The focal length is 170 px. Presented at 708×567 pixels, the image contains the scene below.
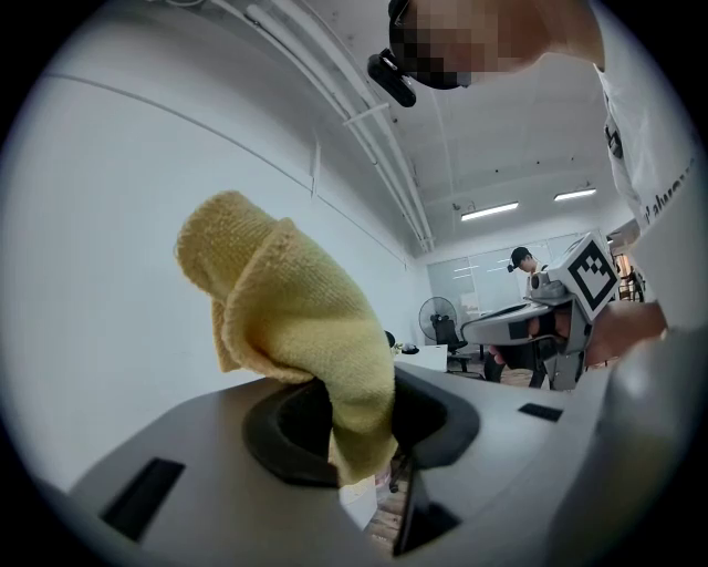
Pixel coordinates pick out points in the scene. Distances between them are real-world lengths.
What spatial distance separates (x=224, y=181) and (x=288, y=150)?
0.567 meters

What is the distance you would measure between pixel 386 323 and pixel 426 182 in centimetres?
282.9

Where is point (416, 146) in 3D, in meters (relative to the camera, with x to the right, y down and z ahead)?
(0.977, -2.087, 2.088)

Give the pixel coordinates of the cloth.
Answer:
(293, 331)

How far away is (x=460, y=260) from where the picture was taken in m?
3.577

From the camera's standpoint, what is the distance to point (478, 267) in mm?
3357

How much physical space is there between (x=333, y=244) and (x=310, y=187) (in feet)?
1.370

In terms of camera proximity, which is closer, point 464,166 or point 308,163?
point 308,163

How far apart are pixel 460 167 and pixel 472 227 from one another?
1.619 meters

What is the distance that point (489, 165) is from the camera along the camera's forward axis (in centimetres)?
223.3

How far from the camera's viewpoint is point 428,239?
3.242 metres

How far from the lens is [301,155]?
0.982 m

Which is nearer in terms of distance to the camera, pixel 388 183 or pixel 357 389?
pixel 357 389

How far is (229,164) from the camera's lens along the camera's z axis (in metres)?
0.541

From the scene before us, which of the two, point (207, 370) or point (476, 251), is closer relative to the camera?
point (207, 370)

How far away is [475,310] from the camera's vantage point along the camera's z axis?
10.785 ft

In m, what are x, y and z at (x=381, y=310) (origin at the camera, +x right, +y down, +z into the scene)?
(0.284, 0.307, 1.692)

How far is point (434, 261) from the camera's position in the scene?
3.904m
